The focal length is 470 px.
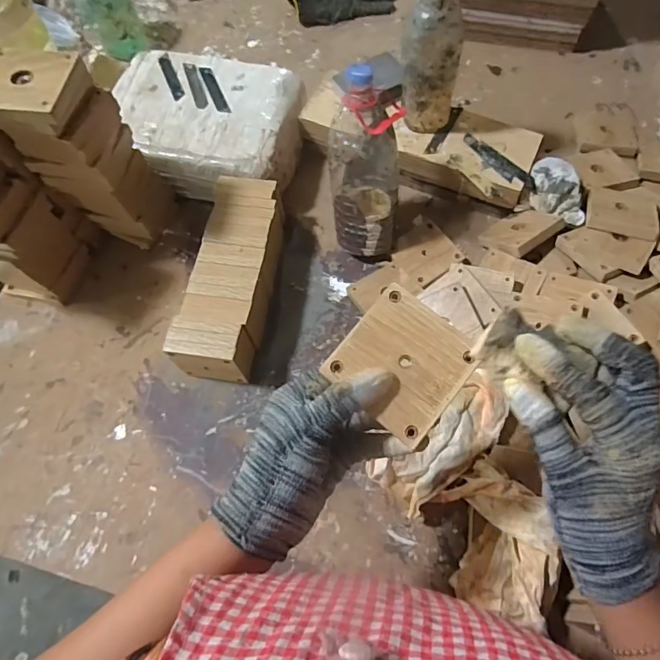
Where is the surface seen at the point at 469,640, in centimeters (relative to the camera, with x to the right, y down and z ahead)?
(6.6, 14.5, 22.5)

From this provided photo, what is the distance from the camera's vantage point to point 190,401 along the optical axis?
607 millimetres

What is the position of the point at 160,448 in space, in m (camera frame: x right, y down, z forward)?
(-0.197, 0.137, 0.582)

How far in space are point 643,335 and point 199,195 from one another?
2.039ft

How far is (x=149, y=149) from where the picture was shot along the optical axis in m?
0.651

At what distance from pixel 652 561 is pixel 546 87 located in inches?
30.58

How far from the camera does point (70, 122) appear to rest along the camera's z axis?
0.486m

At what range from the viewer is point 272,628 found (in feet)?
0.727

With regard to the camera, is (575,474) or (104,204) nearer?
(575,474)

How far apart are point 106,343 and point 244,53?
0.574m

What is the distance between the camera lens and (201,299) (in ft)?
1.873

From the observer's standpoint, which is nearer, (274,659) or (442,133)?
(274,659)

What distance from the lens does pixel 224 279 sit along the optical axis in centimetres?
58.6

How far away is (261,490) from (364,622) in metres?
0.093

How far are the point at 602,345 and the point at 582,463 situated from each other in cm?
7.5

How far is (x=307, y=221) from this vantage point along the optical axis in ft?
2.320

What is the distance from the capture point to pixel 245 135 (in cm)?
65.2

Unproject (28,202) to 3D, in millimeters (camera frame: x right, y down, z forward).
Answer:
(-355, -154, 584)

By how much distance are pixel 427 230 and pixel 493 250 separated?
0.336ft

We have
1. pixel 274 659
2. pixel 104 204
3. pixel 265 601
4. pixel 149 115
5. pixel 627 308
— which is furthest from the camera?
pixel 149 115

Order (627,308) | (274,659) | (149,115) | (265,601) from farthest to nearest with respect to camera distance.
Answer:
(149,115)
(627,308)
(265,601)
(274,659)

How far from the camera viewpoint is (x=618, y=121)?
0.712 meters

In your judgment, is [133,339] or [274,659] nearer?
[274,659]
